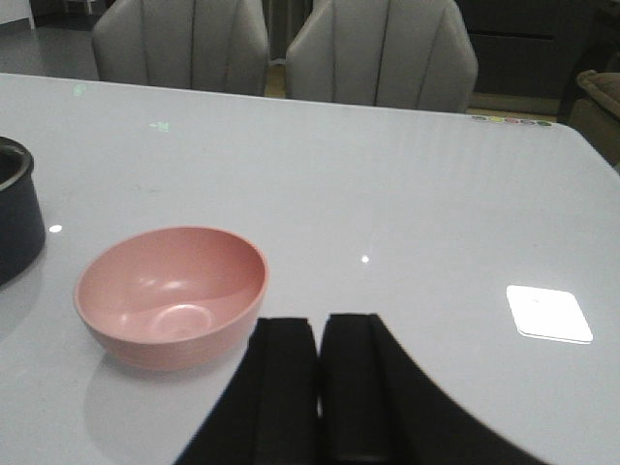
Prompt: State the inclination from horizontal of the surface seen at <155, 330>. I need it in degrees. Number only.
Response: 4

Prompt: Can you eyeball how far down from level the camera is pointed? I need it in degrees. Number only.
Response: 33

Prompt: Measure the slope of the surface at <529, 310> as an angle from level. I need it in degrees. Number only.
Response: 0

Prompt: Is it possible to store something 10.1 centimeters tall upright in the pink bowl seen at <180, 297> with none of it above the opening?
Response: no

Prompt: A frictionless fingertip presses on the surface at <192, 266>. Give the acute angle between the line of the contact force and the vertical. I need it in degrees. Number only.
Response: 62

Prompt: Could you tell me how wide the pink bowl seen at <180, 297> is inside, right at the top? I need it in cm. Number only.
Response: 12.6

